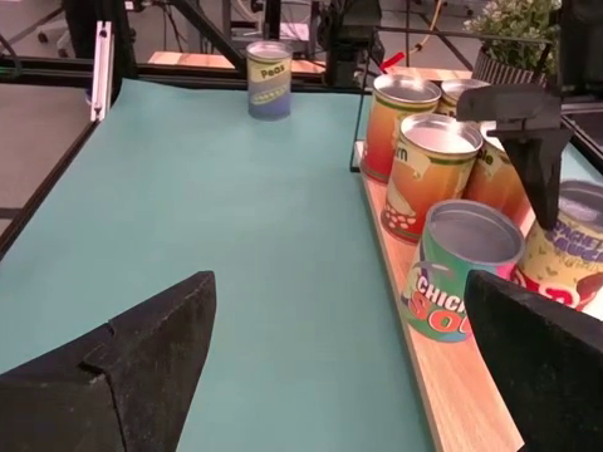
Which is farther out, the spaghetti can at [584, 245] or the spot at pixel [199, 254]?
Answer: the spot at pixel [199, 254]
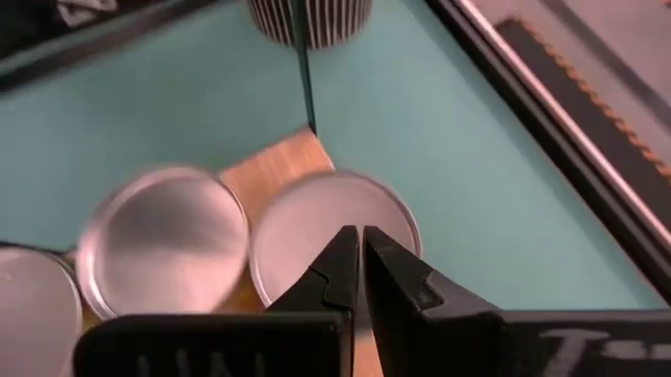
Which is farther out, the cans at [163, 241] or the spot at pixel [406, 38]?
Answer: the spot at pixel [406, 38]
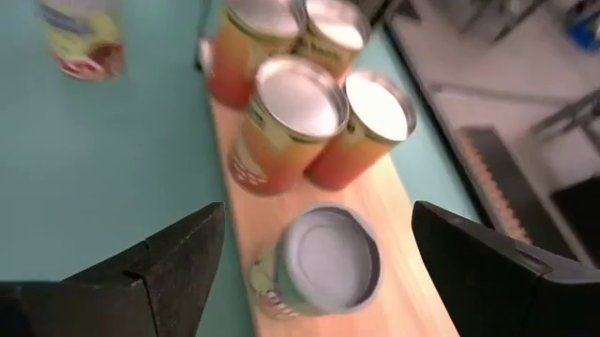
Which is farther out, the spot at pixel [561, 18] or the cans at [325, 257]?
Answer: the spot at pixel [561, 18]
